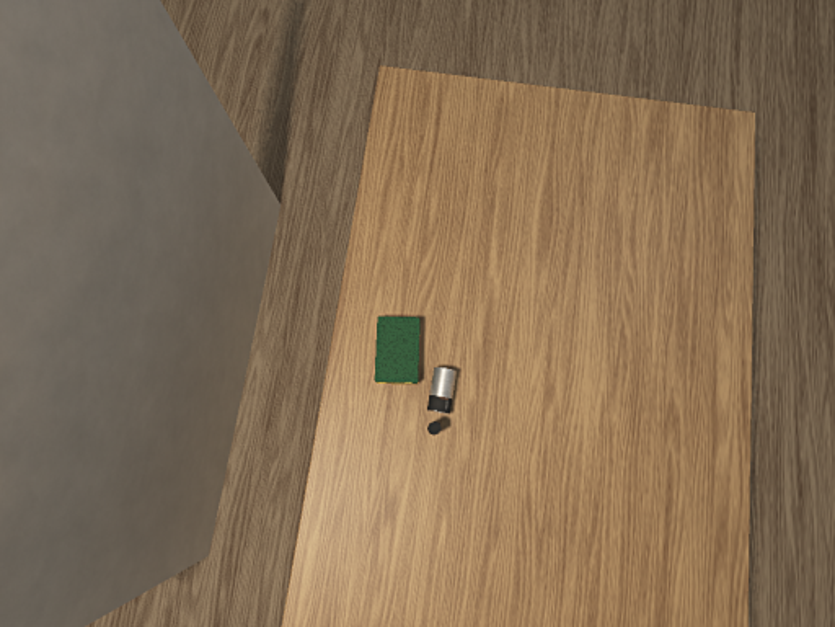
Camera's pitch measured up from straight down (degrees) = 12°
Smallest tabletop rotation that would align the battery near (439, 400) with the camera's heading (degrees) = 10°
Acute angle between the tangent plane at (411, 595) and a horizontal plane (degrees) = 0°
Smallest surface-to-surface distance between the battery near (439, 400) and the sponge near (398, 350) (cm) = 2 centimeters
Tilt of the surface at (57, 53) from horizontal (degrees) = 90°
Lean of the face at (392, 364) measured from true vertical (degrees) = 90°
